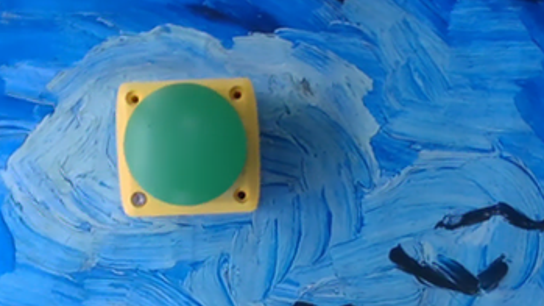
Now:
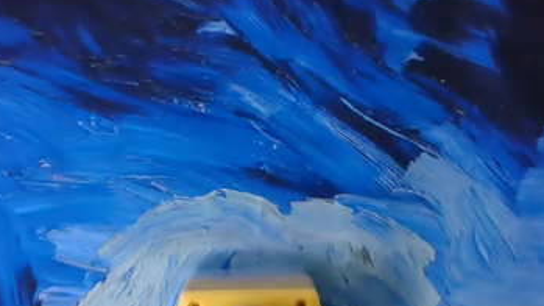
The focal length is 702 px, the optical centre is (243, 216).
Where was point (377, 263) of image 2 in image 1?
[318, 93]
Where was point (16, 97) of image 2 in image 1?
out of view
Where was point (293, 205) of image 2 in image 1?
[235, 40]
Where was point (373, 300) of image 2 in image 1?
[314, 129]
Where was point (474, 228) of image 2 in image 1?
[409, 58]
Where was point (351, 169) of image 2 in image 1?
[290, 2]
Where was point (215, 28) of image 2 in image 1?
out of view
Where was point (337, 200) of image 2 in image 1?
[277, 34]
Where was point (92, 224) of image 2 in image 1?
[41, 59]
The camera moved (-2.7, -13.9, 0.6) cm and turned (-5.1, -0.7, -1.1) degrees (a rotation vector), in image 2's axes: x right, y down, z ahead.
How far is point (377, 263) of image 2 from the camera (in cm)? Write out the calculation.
Same point in image 1: (318, 93)
Lens distortion: small
Without the rotation = (318, 93) rotated by (5.1, 0.7, 1.1) degrees = (331, 29)
Shift in y = 29 - 263 = -234 px
Pixels from centre = 29 - 216 = -187 px
Depth = (focal length * move down - pixels from centre * move ahead) / shift = (702 * (-13.9) - (-187) * 0.6) / (-234) = (-9757.8 - (-112.2)) / (-234) = -9645.6 / (-234) = 41.2 cm
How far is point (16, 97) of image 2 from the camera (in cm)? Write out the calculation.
Same point in image 1: out of view, so can't triangulate
Estimated depth: about 40.6 cm
